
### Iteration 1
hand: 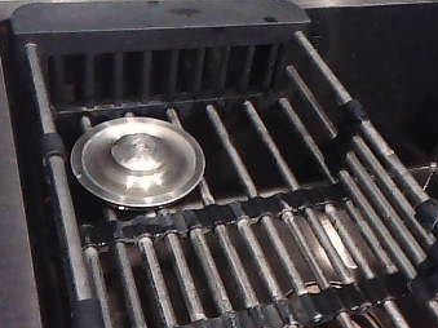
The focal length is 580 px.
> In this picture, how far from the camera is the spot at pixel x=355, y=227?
39.0 centimetres
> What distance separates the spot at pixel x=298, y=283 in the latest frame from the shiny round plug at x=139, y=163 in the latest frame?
12.6 centimetres

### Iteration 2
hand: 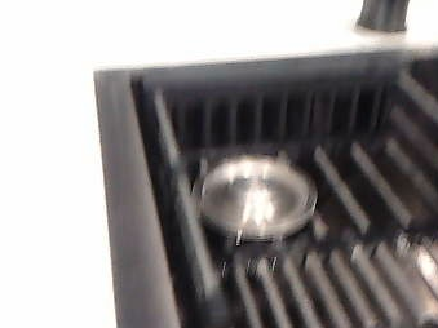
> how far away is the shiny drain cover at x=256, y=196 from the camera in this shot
39.5 centimetres
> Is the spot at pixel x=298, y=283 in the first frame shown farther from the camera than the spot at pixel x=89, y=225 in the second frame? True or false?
true
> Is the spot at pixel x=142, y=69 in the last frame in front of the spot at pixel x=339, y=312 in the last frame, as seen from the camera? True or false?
false
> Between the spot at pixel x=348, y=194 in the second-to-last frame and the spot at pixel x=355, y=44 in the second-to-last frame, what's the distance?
16.5 centimetres
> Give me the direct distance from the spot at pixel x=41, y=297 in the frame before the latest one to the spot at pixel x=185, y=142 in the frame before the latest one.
18.1 centimetres
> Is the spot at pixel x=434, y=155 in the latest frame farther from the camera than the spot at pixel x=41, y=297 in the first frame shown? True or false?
true
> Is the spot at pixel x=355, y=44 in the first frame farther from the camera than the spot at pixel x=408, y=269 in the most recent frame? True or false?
true
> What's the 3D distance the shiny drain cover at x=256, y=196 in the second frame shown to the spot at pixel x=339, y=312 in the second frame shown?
10.0 centimetres
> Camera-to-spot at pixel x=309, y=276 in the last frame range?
36.4 centimetres
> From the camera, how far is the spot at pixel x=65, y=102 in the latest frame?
39.7 centimetres
